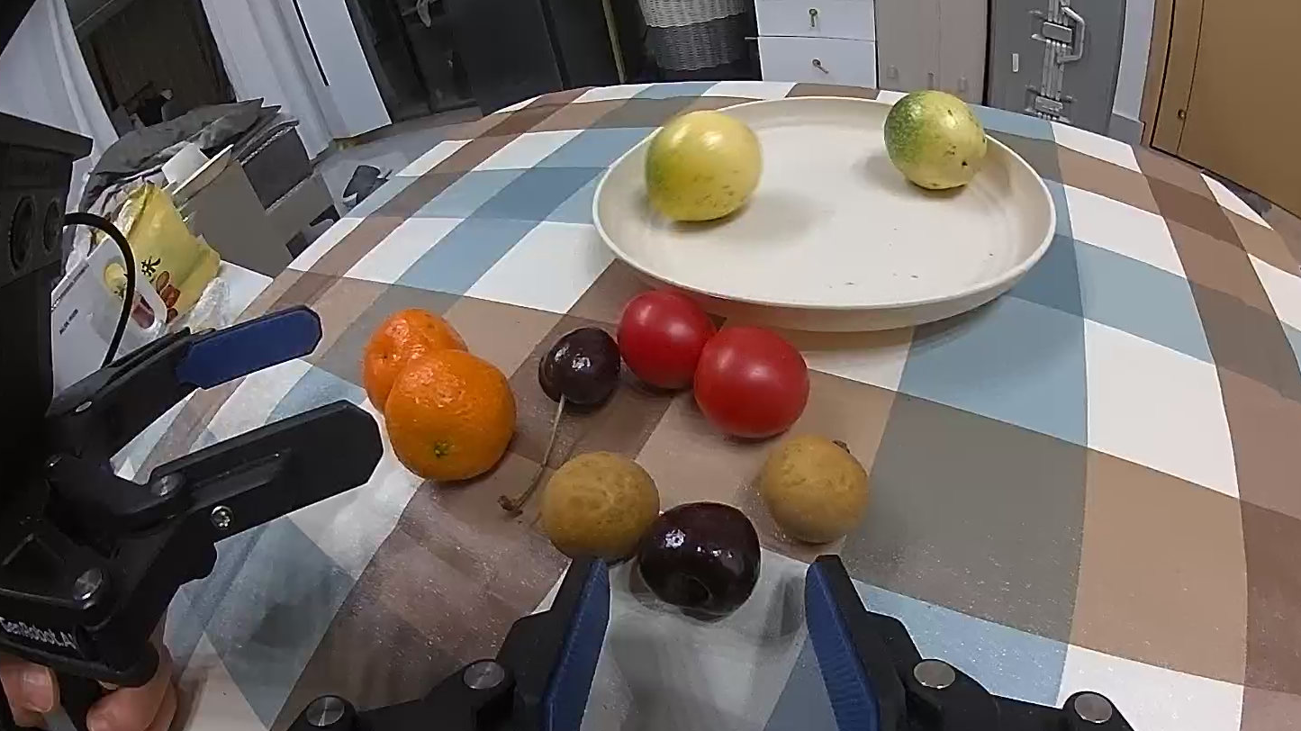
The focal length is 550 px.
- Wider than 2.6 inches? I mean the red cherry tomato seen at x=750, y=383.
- No.
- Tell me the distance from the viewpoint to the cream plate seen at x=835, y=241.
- 8.7 inches.
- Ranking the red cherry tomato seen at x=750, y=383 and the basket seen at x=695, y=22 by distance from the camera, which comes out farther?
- The basket.
